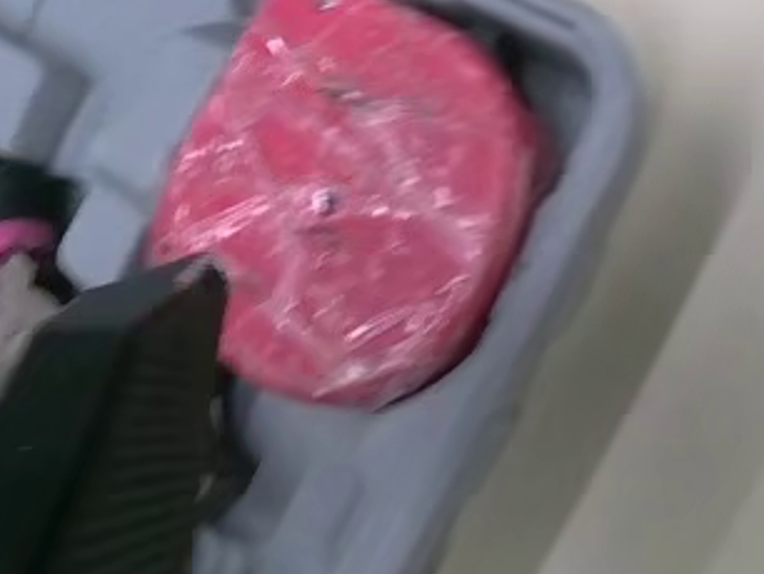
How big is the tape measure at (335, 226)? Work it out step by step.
True span ≈ 5.6 cm
Opposite edges: (250, 382), (446, 26)
Span in the image = √((446 − 250)² + (382 − 26)²) = 406 px
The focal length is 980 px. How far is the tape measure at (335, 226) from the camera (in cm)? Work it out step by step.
Depth = focal length × true span / span in the image = 980 × 5.6 / 406 = 13.5 cm
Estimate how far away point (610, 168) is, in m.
0.12
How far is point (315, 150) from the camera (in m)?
0.14
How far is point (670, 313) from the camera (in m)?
0.13
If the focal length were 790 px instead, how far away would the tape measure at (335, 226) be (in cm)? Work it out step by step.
Depth = focal length × true span / span in the image = 790 × 5.6 / 406 = 10.9 cm
